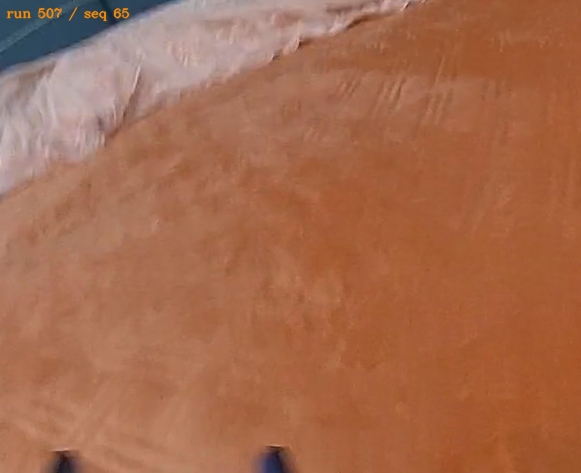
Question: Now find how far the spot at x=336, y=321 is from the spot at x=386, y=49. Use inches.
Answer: approx 29.3 inches

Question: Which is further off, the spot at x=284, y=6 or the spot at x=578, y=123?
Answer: The spot at x=284, y=6 is farther.

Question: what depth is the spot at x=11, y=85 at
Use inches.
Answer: It's roughly 52.3 inches from the lens.

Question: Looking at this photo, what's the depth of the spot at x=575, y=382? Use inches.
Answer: It's roughly 12.0 inches from the lens.

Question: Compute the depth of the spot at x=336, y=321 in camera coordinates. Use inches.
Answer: About 17.1 inches from the camera.

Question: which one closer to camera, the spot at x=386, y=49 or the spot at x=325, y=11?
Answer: The spot at x=386, y=49 sits closer.

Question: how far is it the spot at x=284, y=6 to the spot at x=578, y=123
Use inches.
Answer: Approximately 36.9 inches.

